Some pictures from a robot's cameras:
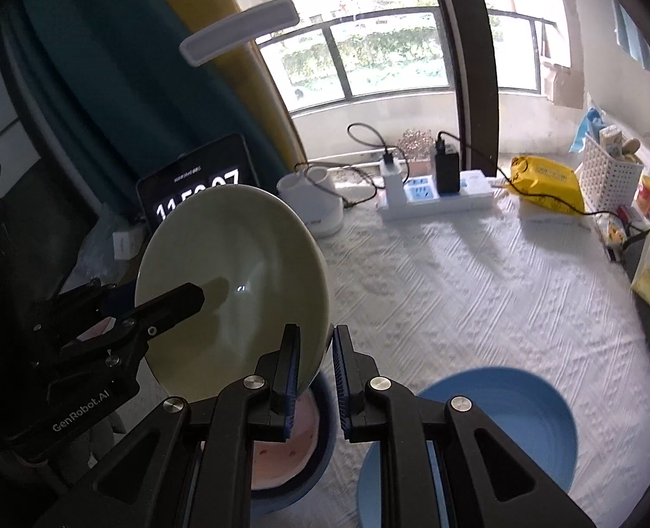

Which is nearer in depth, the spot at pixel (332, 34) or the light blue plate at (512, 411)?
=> The light blue plate at (512, 411).
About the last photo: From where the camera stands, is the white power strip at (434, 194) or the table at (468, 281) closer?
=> The table.
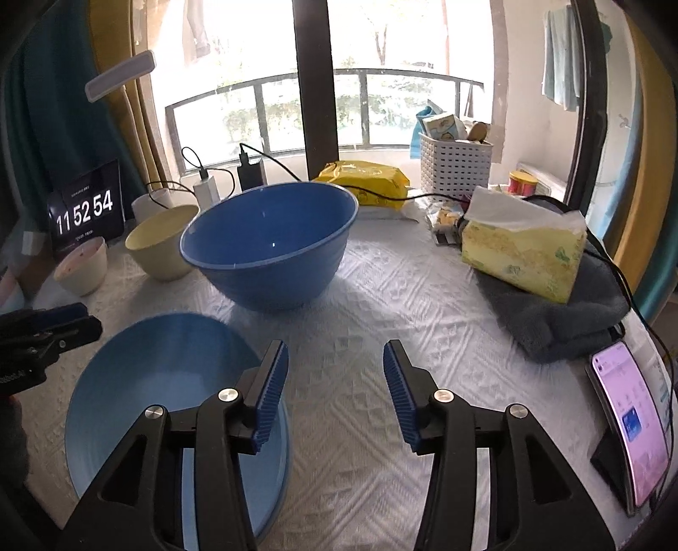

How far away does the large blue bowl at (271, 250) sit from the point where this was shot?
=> 29.5 cm.
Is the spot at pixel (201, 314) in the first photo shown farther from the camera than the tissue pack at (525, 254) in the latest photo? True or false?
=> False.
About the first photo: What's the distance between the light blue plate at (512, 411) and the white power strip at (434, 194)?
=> 30.8 cm.
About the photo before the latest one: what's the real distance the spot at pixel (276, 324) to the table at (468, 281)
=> 24.6 cm.
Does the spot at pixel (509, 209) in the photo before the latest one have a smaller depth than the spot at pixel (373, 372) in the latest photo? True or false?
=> False.
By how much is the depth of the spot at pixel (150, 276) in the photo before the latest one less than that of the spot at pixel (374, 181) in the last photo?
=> 20.2 cm.
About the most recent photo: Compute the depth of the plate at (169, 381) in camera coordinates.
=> 17.1 cm.
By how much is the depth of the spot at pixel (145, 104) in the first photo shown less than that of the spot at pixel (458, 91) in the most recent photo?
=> 116.1 cm.
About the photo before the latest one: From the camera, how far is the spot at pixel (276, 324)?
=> 14.3 cm.
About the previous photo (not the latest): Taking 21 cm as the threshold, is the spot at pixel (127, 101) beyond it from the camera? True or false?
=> True.
